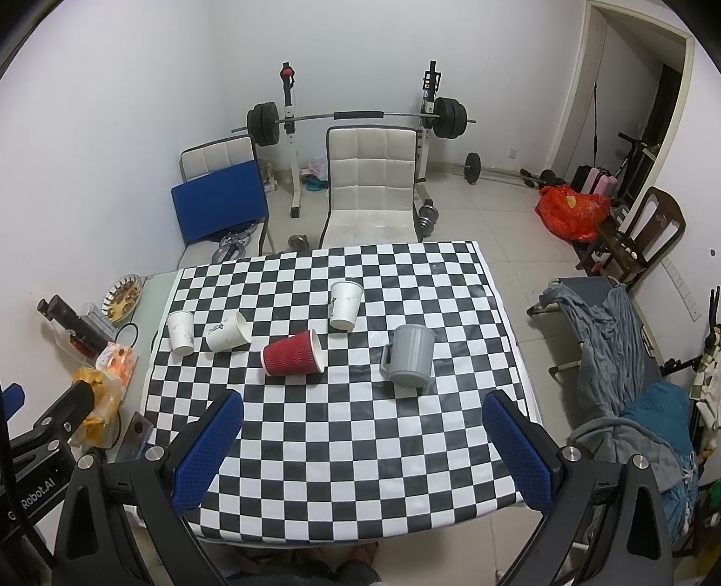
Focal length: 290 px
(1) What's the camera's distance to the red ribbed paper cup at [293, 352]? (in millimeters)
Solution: 510 millimeters
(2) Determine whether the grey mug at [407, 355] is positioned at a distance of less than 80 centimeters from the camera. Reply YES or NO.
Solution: YES
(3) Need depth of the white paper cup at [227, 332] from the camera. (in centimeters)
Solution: 55.2 centimeters
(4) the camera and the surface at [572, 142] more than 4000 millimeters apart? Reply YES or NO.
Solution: NO
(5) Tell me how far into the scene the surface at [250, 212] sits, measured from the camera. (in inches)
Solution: 50.9 inches
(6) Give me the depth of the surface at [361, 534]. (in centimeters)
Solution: 36.9 centimeters
